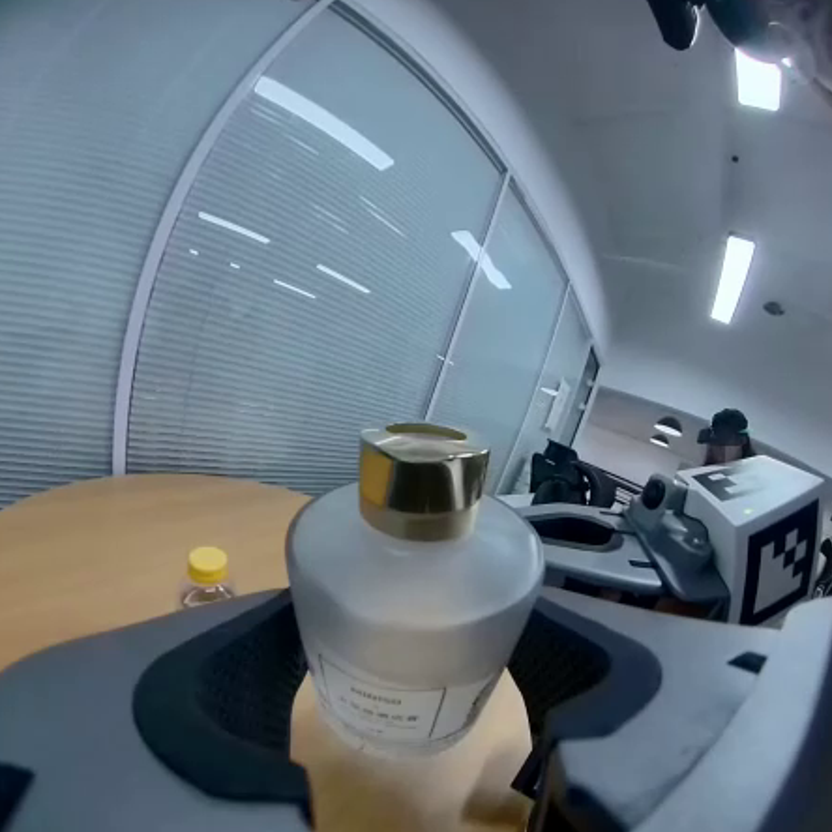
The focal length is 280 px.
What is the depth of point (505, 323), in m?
1.444
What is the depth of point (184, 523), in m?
0.493
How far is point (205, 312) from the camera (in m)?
0.582
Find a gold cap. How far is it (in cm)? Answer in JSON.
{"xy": [422, 473], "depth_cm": 4.8}
